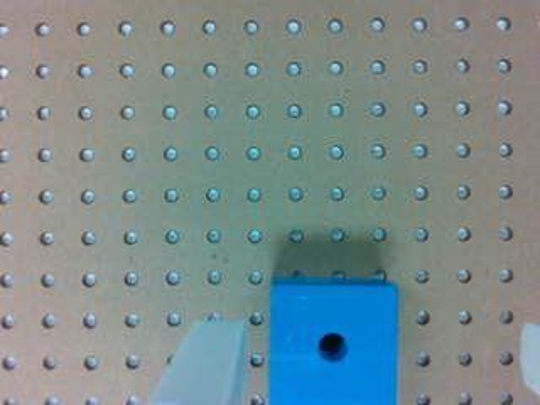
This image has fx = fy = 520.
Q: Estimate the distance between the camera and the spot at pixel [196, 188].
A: 31.7 cm or so.
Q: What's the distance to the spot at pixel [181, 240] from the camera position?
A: It's roughly 31.4 cm from the lens.
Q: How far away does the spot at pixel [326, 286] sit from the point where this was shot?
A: Looks like 29.2 cm.
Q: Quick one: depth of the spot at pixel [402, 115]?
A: I'd say 31.7 cm.
